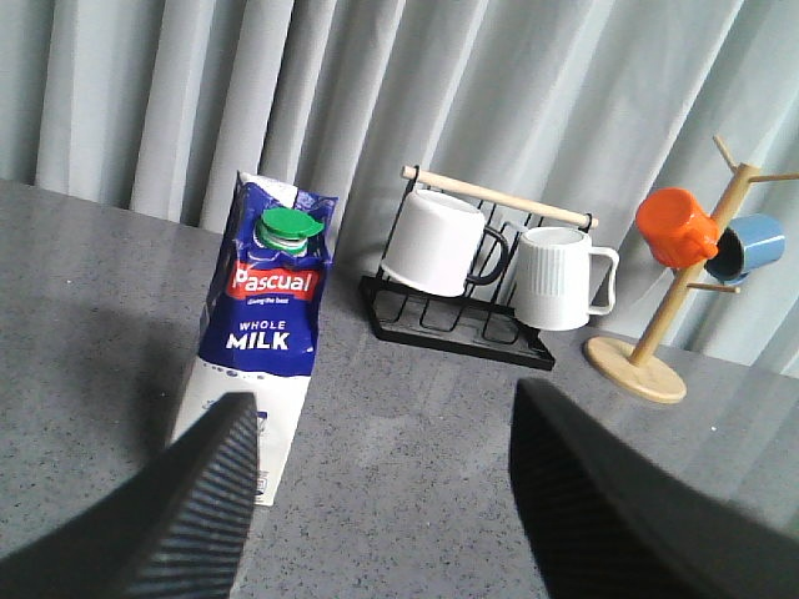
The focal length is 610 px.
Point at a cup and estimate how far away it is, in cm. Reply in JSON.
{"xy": [553, 268], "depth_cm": 66.1}
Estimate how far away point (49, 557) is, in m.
0.068
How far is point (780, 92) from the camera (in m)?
0.806
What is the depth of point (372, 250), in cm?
83.4
